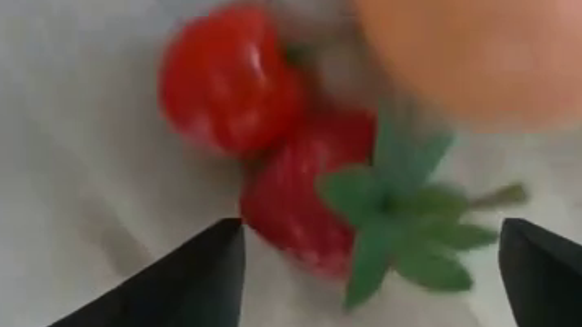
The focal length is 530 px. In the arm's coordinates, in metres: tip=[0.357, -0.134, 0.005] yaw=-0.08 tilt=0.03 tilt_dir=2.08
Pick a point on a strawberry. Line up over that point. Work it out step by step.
Strawberry: pixel (344, 204)
Spot straight below the gripper: (388, 241)
Error right in the image ≈ -0.009 m
Error up in the image ≈ 0.012 m
Image right, in the arm's axes = (cos(yaw), sin(yaw)) = (cos(-0.08), sin(-0.08)) = (0.997, -0.080)
Image up, in the arm's axes = (-sin(yaw), cos(yaw)) = (0.080, 0.997)
Move = error right × image right + error up × image up = -0.009 × (0.997, -0.080) + 0.012 × (0.080, 0.997) = (-0.008, 0.013) m
Goal = tip + move = (0.357, -0.134) + (-0.008, 0.013) = (0.349, -0.121) m
Distance to move = √((-0.008)² + 0.013²) = 0.015 m
Lined up before the move (within 0.02 m)? 0.015 < 0.02, so yes
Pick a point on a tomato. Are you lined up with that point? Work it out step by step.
Tomato: pixel (232, 88)
Spot straight below the gripper: (388, 241)
Error right in the image ≈ -0.028 m
Error up in the image ≈ 0.034 m
Image right, in the arm's axes = (cos(yaw), sin(yaw)) = (cos(-0.08), sin(-0.08)) = (0.997, -0.080)
Image up, in the arm's axes = (-sin(yaw), cos(yaw)) = (0.080, 0.997)
Move = error right × image right + error up × image up = -0.028 × (0.997, -0.080) + 0.034 × (0.080, 0.997) = (-0.025, 0.036) m
Goal = tip + move = (0.357, -0.134) + (-0.025, 0.036) = (0.332, -0.098) m
Distance to move = √((-0.025)² + 0.036²) = 0.044 m
Lined up (within 0.02 m)? 0.044 ≥ 0.02, so no
